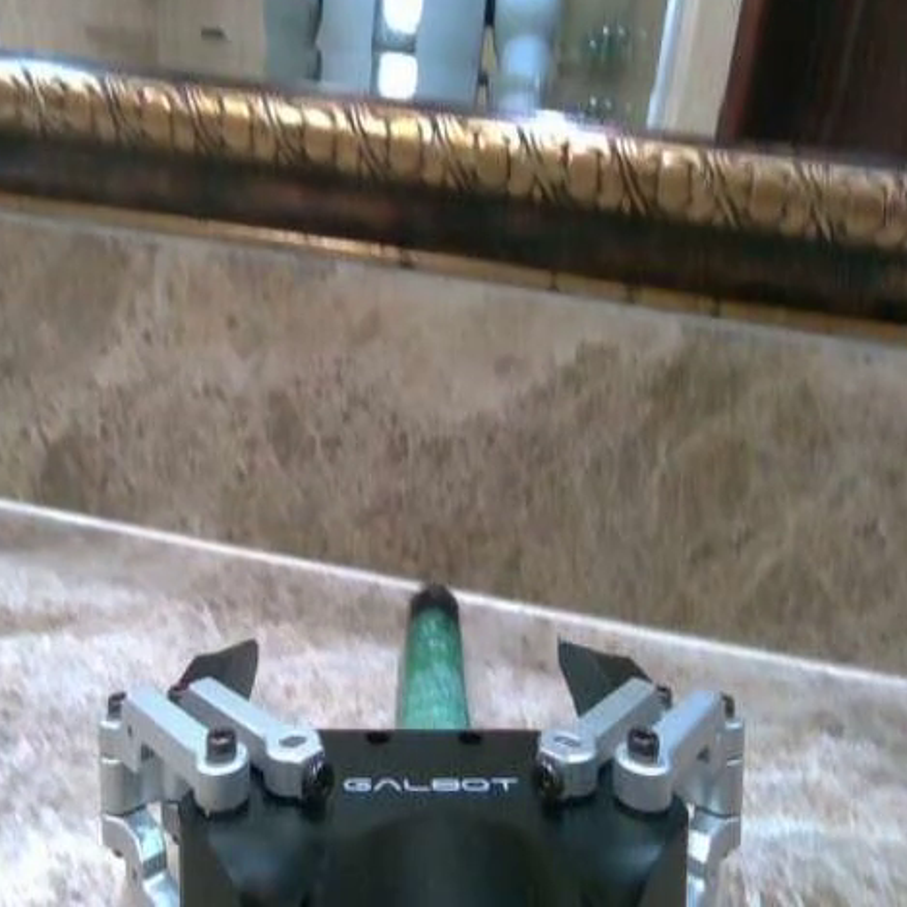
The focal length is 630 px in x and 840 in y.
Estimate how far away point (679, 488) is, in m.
0.309
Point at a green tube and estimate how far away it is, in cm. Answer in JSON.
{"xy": [430, 685], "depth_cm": 23.9}
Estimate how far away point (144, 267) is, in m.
0.324
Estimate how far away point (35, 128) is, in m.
0.306
